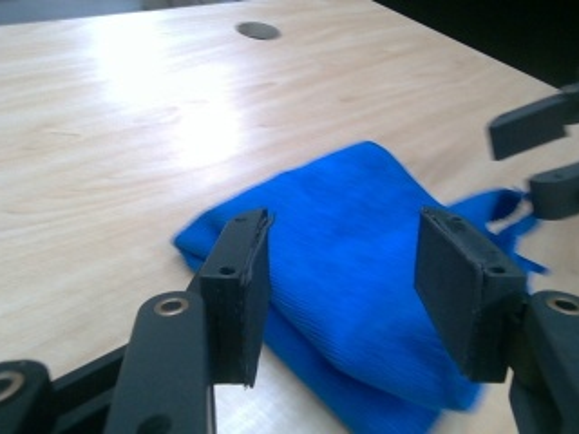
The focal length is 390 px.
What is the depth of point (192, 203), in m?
0.234
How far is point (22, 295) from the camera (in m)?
0.177
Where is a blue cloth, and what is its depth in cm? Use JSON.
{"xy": [350, 333], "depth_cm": 15.9}
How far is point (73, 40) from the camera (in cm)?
35.0
